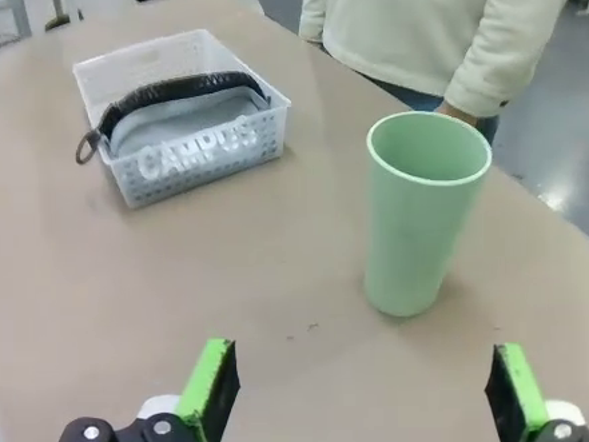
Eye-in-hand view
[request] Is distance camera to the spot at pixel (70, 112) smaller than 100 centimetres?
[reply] Yep
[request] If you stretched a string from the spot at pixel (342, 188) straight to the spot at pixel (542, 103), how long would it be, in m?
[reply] Looks like 2.035 metres.
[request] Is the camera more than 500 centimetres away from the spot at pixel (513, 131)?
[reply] Nope
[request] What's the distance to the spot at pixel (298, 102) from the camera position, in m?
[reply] The depth is 0.677 metres.
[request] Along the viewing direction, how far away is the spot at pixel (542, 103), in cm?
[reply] Looks like 211.3 centimetres.
